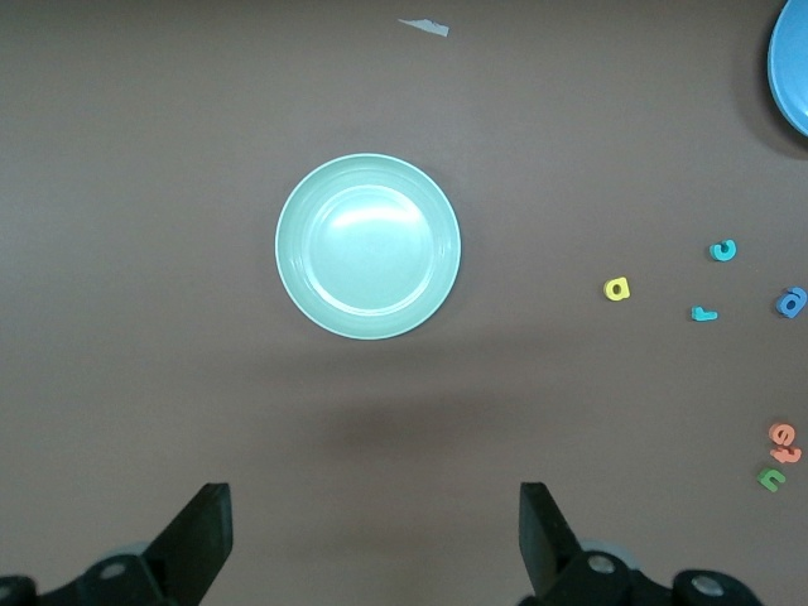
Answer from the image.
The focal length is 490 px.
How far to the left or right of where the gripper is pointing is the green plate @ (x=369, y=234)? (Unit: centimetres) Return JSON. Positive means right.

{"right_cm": -3.3}

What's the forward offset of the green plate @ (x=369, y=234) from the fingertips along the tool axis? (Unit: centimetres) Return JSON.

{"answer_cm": 38.6}

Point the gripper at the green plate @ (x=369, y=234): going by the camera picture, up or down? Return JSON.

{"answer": "up"}

